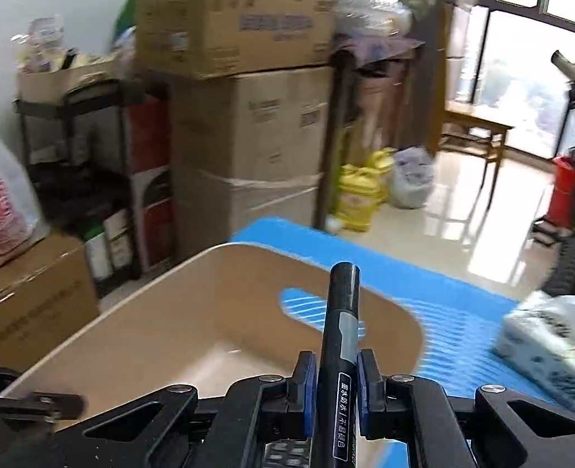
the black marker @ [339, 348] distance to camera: 12.5 cm
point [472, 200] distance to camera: 197.3 cm
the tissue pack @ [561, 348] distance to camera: 35.1 cm
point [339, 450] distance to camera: 10.0 cm
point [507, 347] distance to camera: 40.3 cm
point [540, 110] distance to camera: 253.3 cm
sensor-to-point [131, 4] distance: 117.1 cm
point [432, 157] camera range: 186.7 cm
